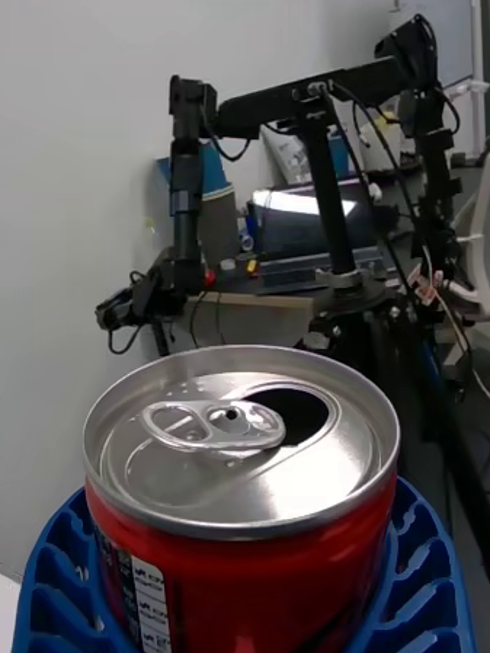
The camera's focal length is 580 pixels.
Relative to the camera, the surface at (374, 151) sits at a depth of 258.1 cm.
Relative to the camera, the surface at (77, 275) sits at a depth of 157.2 cm.
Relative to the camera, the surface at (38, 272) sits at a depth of 146.5 cm.
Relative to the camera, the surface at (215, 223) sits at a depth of 178.9 cm.
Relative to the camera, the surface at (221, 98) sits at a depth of 205.8 cm.
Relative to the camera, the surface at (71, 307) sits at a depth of 156.9 cm.
